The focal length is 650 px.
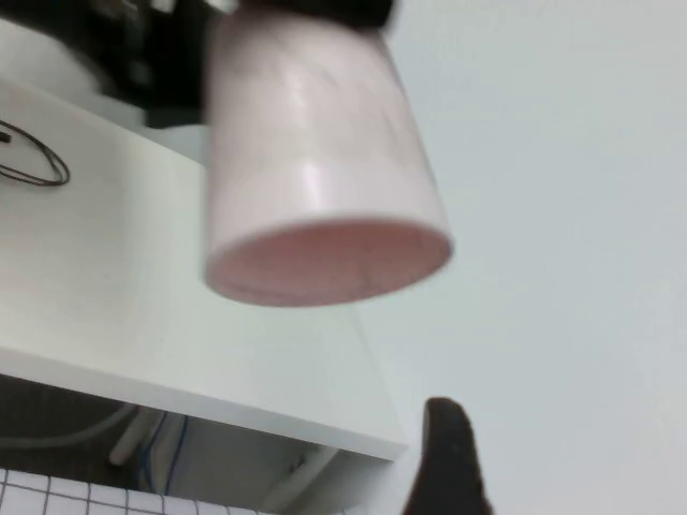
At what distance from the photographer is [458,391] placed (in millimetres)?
830

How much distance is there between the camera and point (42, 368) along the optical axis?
68.1cm

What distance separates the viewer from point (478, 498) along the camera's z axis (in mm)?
80
